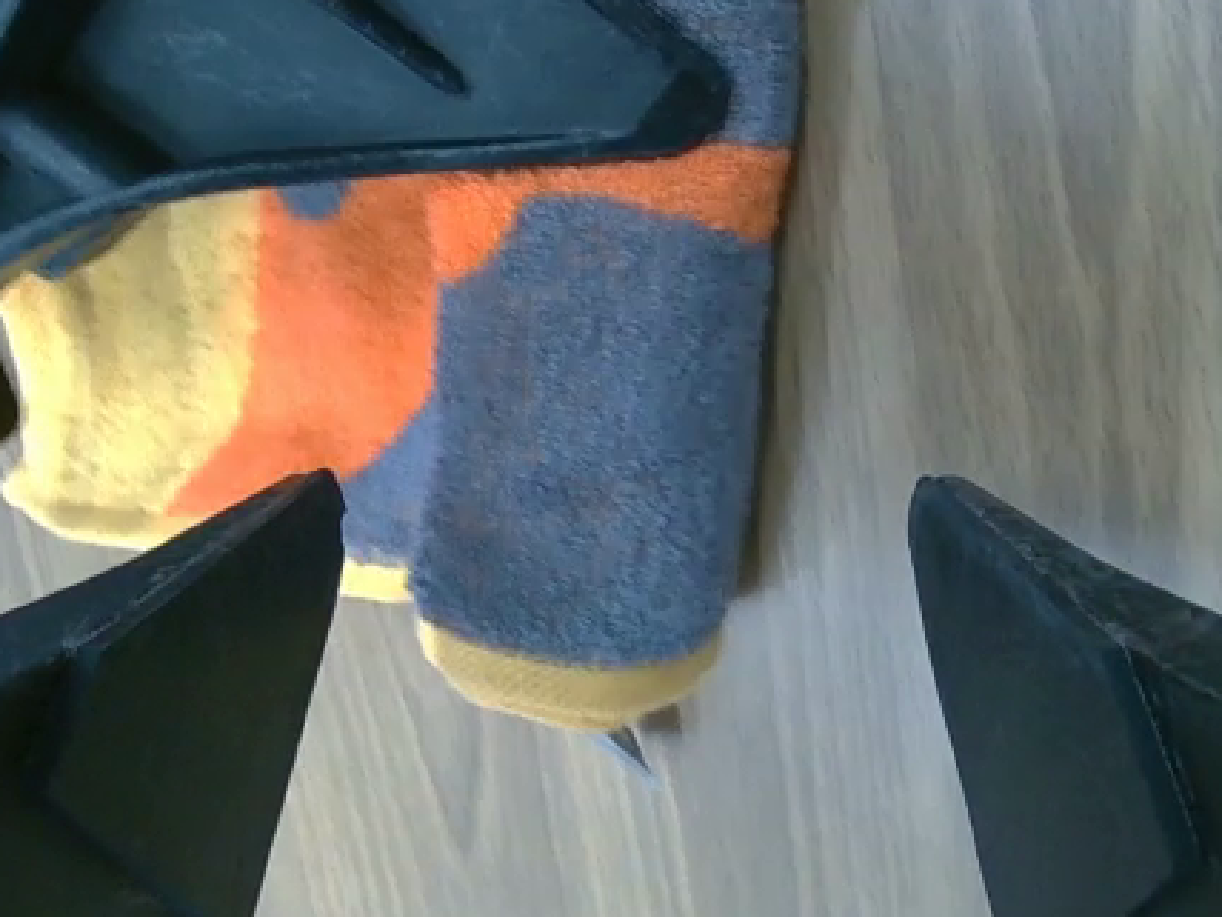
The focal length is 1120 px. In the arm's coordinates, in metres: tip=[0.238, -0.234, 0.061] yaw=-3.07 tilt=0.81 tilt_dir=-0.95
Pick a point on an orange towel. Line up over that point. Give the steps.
Orange towel: pixel (578, 327)
Going straight down, the gripper lands at: (716, 443)
Gap right in the picture ≈ -0.021 m
Gap up in the picture ≈ 0.018 m
Picture right, in the arm's axes = (cos(yaw), sin(yaw)) = (cos(-3.07), sin(-3.07)) = (-0.997, -0.072)
Picture up, in the arm's axes = (-sin(yaw), cos(yaw)) = (0.072, -0.997)
Move = gap right · picture right + gap up · picture up = -0.021 · (-0.997, -0.072) + 0.018 · (0.072, -0.997) = (0.022, -0.016) m
New position = tip + move = (0.238, -0.234) + (0.022, -0.016) = (0.260, -0.250) m
Length of the move = √(0.022² + (-0.016)²) = 0.027 m
Lined up to begin with (within 0.02 m)? 0.027 ≥ 0.02, so no
